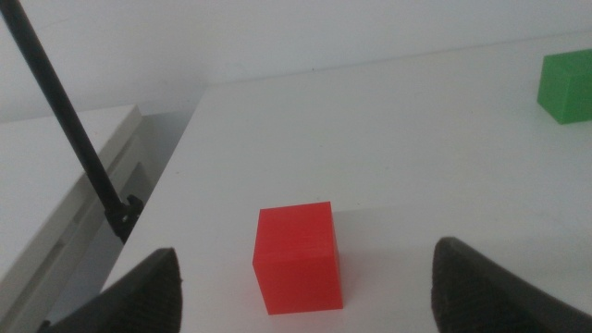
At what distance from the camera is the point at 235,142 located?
48.7cm

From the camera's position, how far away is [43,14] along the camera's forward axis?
0.59 meters

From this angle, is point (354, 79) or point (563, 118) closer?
point (563, 118)

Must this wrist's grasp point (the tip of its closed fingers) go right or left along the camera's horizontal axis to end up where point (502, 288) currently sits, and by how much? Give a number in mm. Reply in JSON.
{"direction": "right", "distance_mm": 38}

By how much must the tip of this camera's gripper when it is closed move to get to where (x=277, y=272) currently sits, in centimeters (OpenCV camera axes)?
(-1.5, 3.3, 13.5)

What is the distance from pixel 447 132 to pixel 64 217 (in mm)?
396

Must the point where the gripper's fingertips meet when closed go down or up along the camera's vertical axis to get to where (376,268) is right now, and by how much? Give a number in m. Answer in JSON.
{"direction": "down", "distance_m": 0.041}

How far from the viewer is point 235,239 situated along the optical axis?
1.147 feet

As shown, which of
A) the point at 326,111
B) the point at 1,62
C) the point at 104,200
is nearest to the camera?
the point at 104,200

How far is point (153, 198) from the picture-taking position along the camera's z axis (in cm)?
42.7

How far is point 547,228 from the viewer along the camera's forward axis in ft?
0.99

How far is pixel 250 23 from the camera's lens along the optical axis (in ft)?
1.91

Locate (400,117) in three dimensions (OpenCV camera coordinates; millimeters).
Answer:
(119, -56, 475)

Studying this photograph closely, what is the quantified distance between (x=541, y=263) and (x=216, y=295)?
0.22 metres

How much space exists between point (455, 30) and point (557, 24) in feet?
0.45

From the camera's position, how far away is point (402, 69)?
0.58m

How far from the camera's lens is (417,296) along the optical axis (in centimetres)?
27.2

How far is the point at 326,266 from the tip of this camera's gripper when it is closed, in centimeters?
13.6

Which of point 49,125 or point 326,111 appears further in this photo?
point 49,125

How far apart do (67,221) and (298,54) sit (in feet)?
1.20

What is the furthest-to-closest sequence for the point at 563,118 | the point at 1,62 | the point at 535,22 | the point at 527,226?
the point at 1,62, the point at 535,22, the point at 563,118, the point at 527,226

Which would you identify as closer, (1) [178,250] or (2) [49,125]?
(1) [178,250]

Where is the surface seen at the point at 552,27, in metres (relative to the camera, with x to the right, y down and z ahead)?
(0.350, -0.190, 0.573)

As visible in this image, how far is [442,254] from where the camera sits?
110mm

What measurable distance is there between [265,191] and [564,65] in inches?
11.99

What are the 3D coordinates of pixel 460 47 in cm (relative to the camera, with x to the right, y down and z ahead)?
(23.2, -16.8, 59.3)

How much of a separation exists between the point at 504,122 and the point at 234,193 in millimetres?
279
